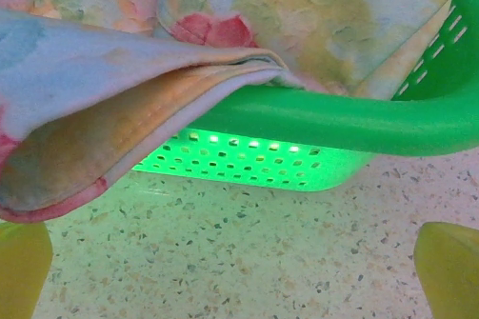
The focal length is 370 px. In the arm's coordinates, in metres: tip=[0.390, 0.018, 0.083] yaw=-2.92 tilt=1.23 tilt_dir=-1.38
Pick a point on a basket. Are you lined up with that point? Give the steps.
Basket: at (455, 97)
Going straight down, the gripper lands at: (217, 318)
Gap right in the image ≈ 0.063 m
Gap up in the image ≈ 0.036 m
Image right, in the arm's axes = (cos(yaw), sin(yaw)) = (cos(-2.92), sin(-2.92)) = (-0.976, -0.220)
Image up, in the arm's axes = (-sin(yaw), cos(yaw)) = (0.220, -0.976)
Move = gap right * image right + gap up * image up = 0.063 * (-0.976, -0.220) + 0.036 * (0.220, -0.976) = (-0.054, -0.049) m
Target = tip + move = (0.390, 0.018) + (-0.054, -0.049) = (0.336, -0.031) m
Distance to move = sqrt((-0.054)^2 + (-0.049)^2) = 0.073 m
Lined up (within 0.02 m)? 0.073 >= 0.02, so no
